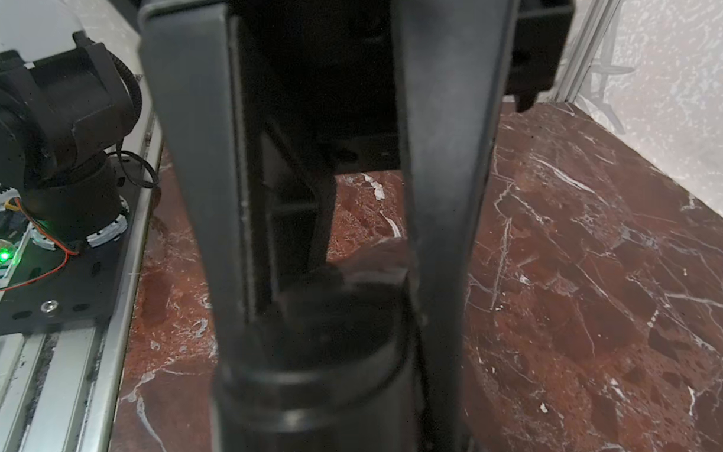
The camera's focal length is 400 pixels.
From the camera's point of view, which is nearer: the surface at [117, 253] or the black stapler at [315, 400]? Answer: the black stapler at [315, 400]
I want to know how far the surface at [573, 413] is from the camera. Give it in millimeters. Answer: 300 mm
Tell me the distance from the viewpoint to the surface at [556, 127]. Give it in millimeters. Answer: 660 mm
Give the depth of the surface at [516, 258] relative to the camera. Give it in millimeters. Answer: 415 mm
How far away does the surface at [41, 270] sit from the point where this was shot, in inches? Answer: 12.8 in
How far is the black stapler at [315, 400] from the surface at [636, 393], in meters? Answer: 0.370 m
